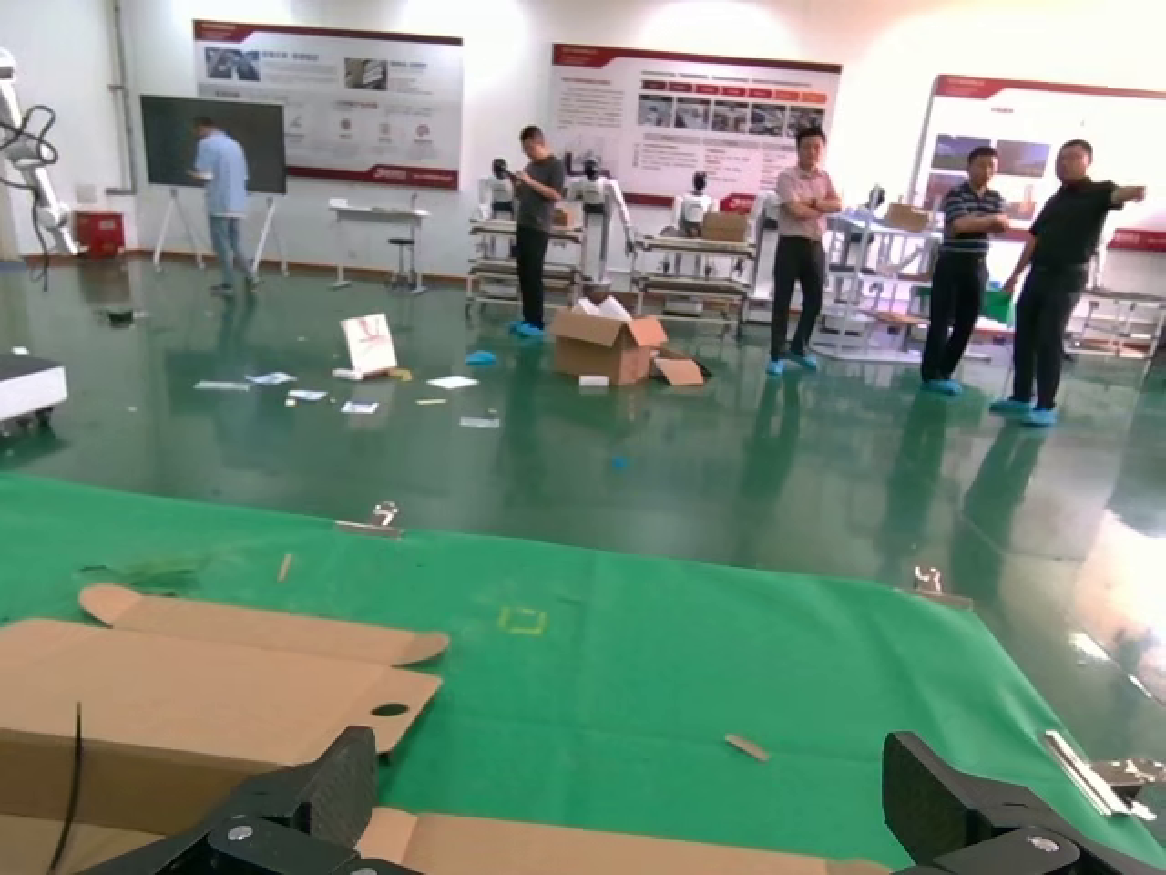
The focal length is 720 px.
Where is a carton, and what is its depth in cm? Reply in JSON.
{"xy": [593, 345], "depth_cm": 425.5}
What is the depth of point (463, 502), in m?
2.612
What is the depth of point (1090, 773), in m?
0.497
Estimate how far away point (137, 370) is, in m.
3.639
